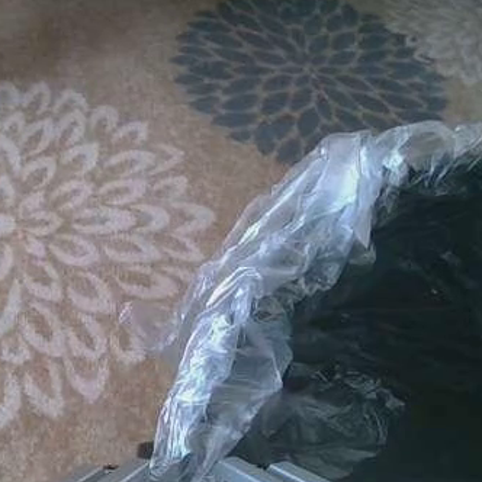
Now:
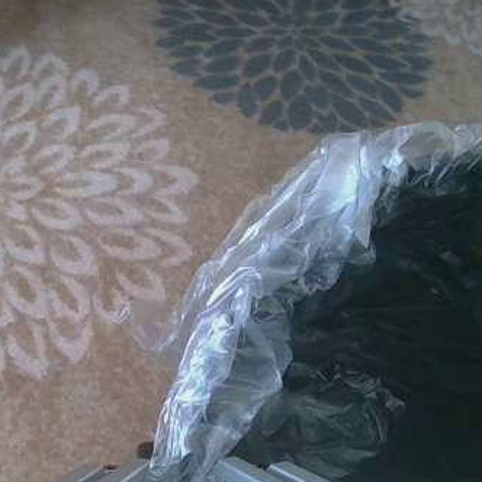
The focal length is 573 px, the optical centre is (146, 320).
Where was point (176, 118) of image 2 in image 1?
[194, 155]
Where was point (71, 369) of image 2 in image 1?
[87, 409]
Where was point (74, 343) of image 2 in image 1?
[90, 382]
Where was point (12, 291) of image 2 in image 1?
[29, 328]
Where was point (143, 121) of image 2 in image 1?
[161, 158]
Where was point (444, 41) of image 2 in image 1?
[460, 81]
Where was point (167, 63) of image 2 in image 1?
[186, 100]
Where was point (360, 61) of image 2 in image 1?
[377, 100]
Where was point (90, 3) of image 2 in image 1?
[110, 40]
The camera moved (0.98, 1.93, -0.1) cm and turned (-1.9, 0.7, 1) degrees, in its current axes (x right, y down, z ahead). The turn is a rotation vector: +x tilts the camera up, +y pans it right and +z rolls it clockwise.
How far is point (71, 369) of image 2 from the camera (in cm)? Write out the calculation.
Same point in image 1: (87, 409)
Lens distortion: small
With the camera's turn undone = (87, 409) rotated by (1.9, -0.7, -1) degrees = (82, 391)
Shift in y = 391 - 369 = 22 px
Pixels from centre = 391 - 320 = 71 px
Depth = (focal length * move down - pixels from centre * move ahead) / shift = (573 * 1.93 - 71 * (-0.1)) / 22 = (1105.89 - (-7.1)) / 22 = 1112.99 / 22 = 50.6 cm
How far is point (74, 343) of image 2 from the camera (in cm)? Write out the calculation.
Same point in image 1: (90, 382)
Lens distortion: small
With the camera's turn undone = (90, 382) rotated by (1.9, -0.7, -1) degrees = (84, 364)
Shift in y = 364 - 343 = 21 px
Pixels from centre = 364 - 320 = 44 px
Depth = (focal length * move down - pixels from centre * move ahead) / shift = (573 * 1.93 - 44 * (-0.1)) / 21 = (1105.89 - (-4.4)) / 21 = 1110.29 / 21 = 52.9 cm
